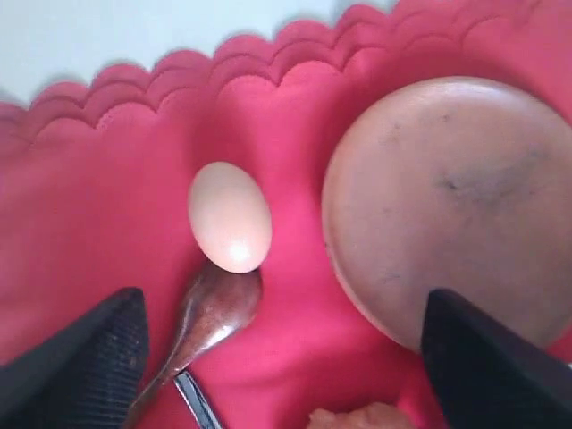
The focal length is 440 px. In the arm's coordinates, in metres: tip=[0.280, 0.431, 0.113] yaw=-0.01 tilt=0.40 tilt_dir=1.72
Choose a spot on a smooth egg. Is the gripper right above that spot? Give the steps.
Smooth egg: at (230, 217)
Spot straight below the gripper: (297, 265)
Offset right in the picture ≈ -0.032 m
Offset up in the picture ≈ 0.027 m
Picture right, in the arm's axes = (cos(yaw), sin(yaw)) = (cos(-0.01), sin(-0.01)) = (1.000, -0.010)
Picture up, in the arm's axes = (-sin(yaw), cos(yaw)) = (0.010, 1.000)
Move = offset right × picture right + offset up × picture up = -0.032 × (1.000, -0.010) + 0.027 × (0.010, 1.000) = (-0.032, 0.027) m
New position = tip + move = (0.280, 0.431) + (-0.032, 0.027) = (0.248, 0.458) m
Length of the move = √((-0.032)² + 0.027²) = 0.042 m
Lined up (within 0.02 m)? 0.042 ≥ 0.02, so no
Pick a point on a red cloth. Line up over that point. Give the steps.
Red cloth: at (108, 206)
Spot straight below the gripper: (297, 265)
Offset right in the picture ≈ -0.108 m
Offset up in the picture ≈ 0.031 m
Picture right, in the arm's axes = (cos(yaw), sin(yaw)) = (cos(-0.01), sin(-0.01)) = (1.000, -0.010)
Picture up, in the arm's axes = (-sin(yaw), cos(yaw)) = (0.010, 1.000)
Move = offset right × picture right + offset up × picture up = -0.108 × (1.000, -0.010) + 0.031 × (0.010, 1.000) = (-0.108, 0.032) m
New position = tip + move = (0.280, 0.431) + (-0.108, 0.032) = (0.172, 0.463) m
Length of the move = √((-0.108)² + 0.032²) = 0.113 m
Lined up to begin with (within 0.02 m)? 0.113 ≥ 0.02, so no
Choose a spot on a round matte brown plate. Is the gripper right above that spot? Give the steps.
Round matte brown plate: at (456, 206)
Spot straight below the gripper: (297, 265)
Offset right in the picture ≈ 0.087 m
Offset up in the picture ≈ 0.035 m
Picture right, in the arm's axes = (cos(yaw), sin(yaw)) = (cos(-0.01), sin(-0.01)) = (1.000, -0.010)
Picture up, in the arm's axes = (-sin(yaw), cos(yaw)) = (0.010, 1.000)
Move = offset right × picture right + offset up × picture up = 0.087 × (1.000, -0.010) + 0.035 × (0.010, 1.000) = (0.087, 0.034) m
New position = tip + move = (0.280, 0.431) + (0.087, 0.034) = (0.367, 0.465) m
Length of the move = √(0.087² + 0.034²) = 0.093 m
Lined up (within 0.02 m)? 0.093 ≥ 0.02, so no
